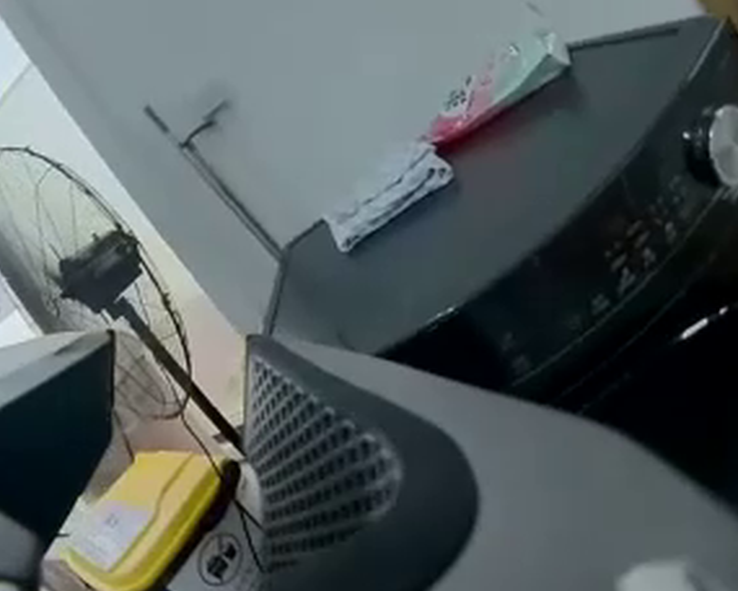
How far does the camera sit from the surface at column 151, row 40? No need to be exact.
77cm
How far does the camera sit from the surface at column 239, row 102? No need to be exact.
89cm
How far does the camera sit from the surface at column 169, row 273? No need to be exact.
130cm
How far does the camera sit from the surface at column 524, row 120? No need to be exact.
48cm
